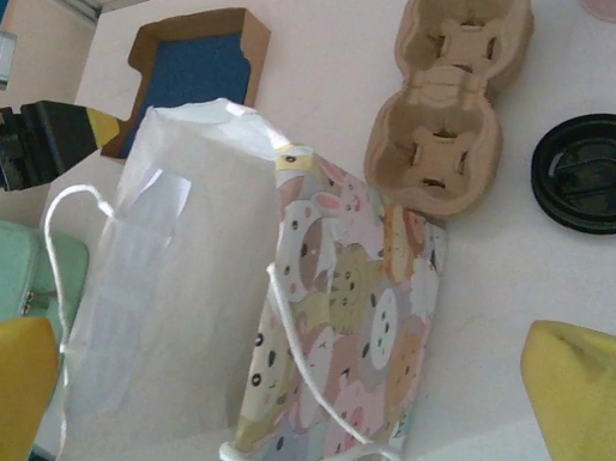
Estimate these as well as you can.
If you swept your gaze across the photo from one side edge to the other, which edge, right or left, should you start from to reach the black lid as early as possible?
right

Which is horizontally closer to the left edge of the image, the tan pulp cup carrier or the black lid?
the tan pulp cup carrier

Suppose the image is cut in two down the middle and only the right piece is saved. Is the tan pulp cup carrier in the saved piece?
yes

